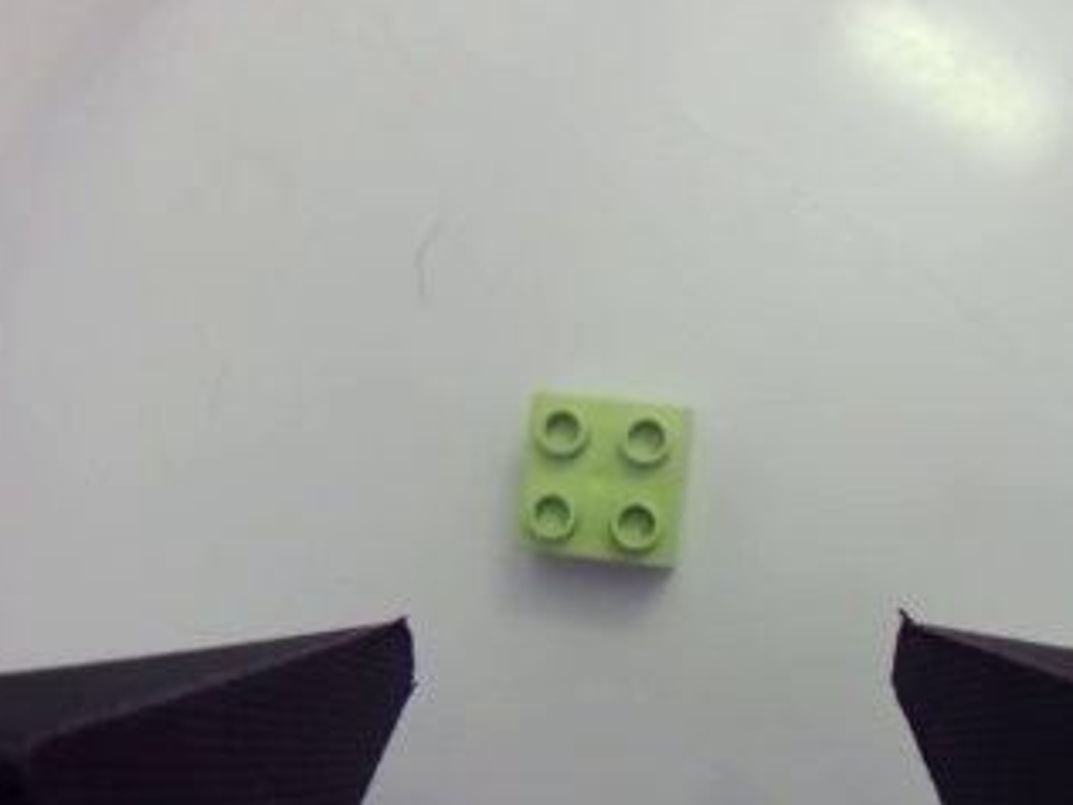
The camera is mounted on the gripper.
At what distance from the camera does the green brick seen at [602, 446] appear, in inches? roughly 5.8 inches
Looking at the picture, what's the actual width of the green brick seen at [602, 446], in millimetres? roughly 31 millimetres
